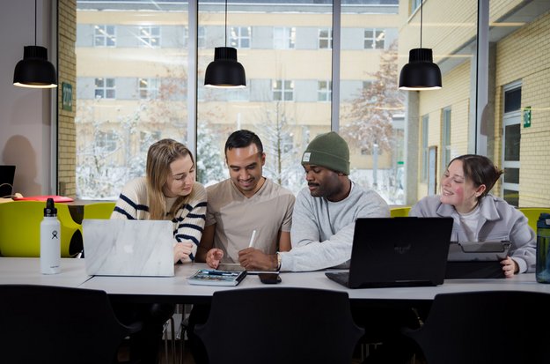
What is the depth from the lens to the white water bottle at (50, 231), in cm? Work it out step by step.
Edges: (50, 197), (50, 274)
Actual size across the view ≈ 33.5 cm
Size in pixels = 274 - 197 = 77 px
Focal length ≈ 570 px
Distance from the camera = focal length * actual size / size in pixels = 570 * 33.5 / 77 = 248.0 cm
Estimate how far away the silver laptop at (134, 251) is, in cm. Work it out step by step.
Edges: (82, 244), (175, 244)
Actual size across the view ≈ 39.2 cm
Size in pixels = 175 - 82 = 93 px
Distance from the camera = focal length * actual size / size in pixels = 570 * 39.2 / 93 = 240.3 cm
